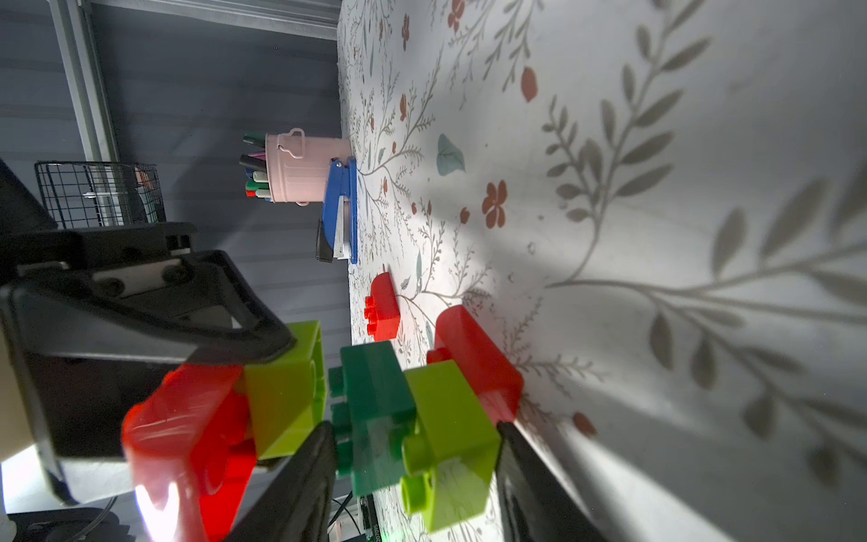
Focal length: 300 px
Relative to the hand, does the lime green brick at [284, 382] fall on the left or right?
left

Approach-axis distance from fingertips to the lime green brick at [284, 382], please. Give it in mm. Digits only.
6

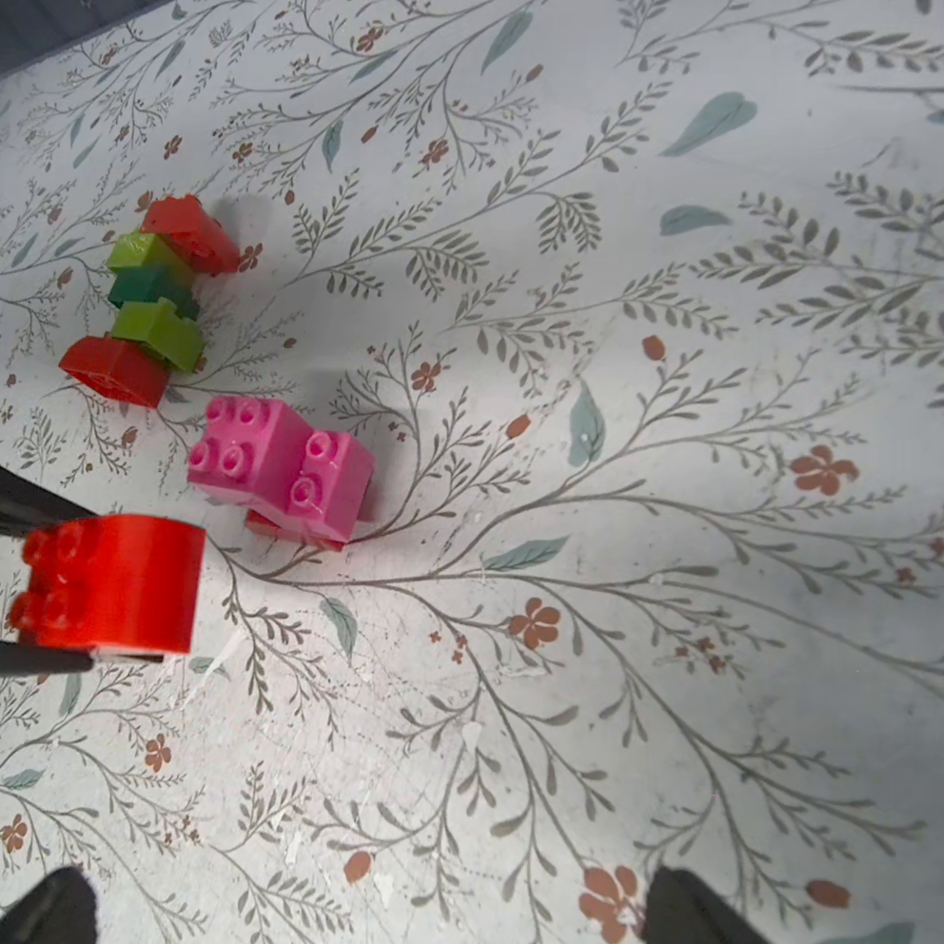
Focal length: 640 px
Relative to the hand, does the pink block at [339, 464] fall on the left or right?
left

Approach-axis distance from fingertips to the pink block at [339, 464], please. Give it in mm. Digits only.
144

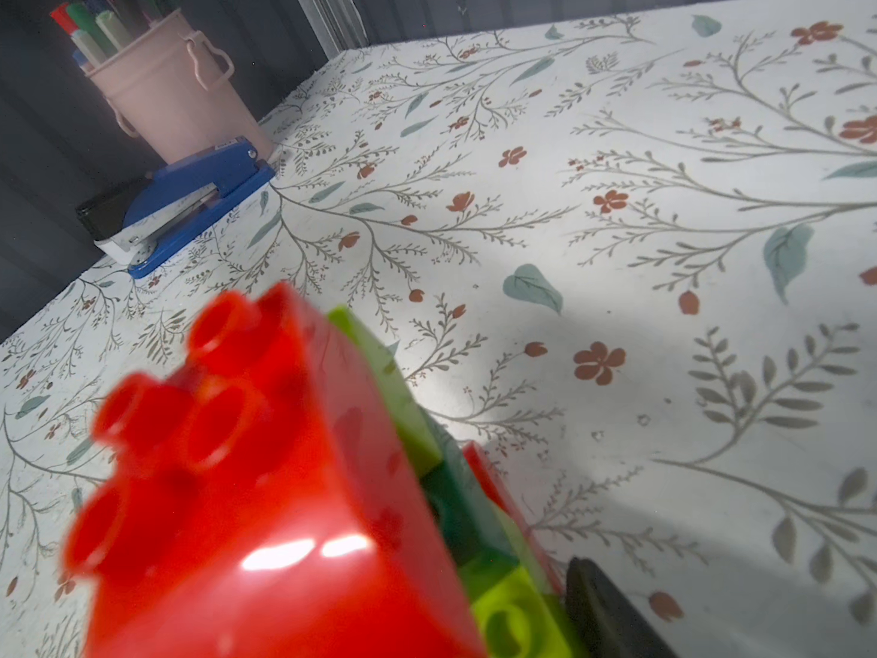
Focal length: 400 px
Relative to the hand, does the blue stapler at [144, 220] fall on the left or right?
left

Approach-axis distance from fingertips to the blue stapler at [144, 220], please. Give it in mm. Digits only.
289

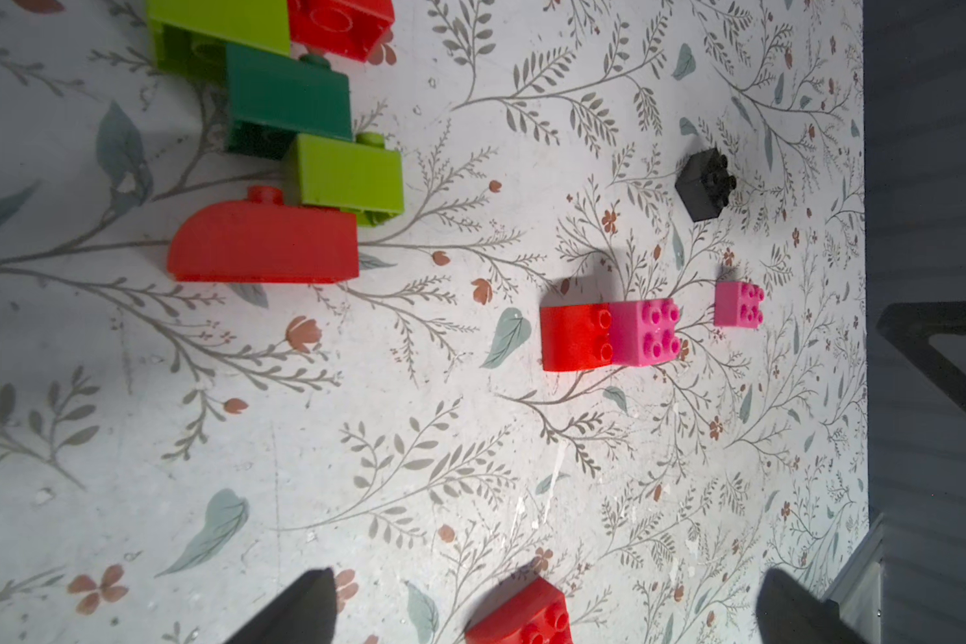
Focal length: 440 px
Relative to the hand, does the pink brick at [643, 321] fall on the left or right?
right

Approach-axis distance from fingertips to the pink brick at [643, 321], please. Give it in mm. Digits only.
140

